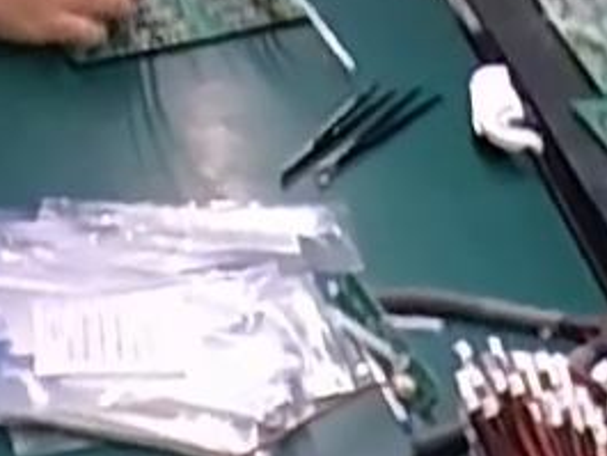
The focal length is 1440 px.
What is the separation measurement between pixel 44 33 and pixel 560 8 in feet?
1.04

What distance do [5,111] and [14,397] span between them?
0.933 feet

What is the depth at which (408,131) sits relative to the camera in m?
0.81

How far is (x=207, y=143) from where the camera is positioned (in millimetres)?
801

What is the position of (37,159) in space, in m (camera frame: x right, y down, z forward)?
(-0.149, -0.038, 0.805)

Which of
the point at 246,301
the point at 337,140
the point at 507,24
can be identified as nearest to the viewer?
the point at 246,301

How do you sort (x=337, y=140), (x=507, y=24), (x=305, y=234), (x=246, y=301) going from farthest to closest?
(x=507, y=24) → (x=337, y=140) → (x=305, y=234) → (x=246, y=301)

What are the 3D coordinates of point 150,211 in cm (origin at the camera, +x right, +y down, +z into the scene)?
(-7.7, -0.8, 71.9)

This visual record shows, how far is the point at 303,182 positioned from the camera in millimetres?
769

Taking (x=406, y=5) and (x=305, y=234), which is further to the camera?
(x=406, y=5)

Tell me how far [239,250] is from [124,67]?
0.674ft

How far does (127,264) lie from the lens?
670 millimetres

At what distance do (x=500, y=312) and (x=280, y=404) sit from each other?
129 mm

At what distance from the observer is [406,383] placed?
627 millimetres

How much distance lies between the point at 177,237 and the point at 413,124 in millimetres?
183

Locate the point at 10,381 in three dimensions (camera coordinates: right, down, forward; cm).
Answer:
(-12.1, 6.3, 59.0)

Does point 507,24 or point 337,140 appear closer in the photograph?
point 337,140

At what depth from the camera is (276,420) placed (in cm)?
59.1

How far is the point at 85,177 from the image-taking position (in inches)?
31.50

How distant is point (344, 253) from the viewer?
68.4cm

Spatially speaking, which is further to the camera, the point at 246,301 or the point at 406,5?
the point at 406,5

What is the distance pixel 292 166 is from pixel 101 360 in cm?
21.0

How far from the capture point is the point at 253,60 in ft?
2.87
